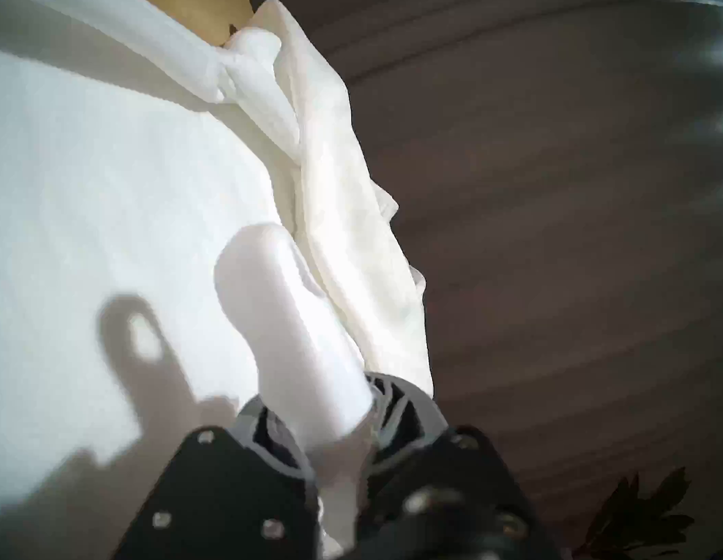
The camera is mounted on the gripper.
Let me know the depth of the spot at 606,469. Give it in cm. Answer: 109.3 centimeters
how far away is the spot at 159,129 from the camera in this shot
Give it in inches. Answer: 5.4 inches
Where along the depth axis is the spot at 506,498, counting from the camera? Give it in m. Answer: 0.063 meters
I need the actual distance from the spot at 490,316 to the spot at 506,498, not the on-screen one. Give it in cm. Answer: 103.1 centimeters
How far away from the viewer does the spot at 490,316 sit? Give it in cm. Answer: 102.2 centimeters
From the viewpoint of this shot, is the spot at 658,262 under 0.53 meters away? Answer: no
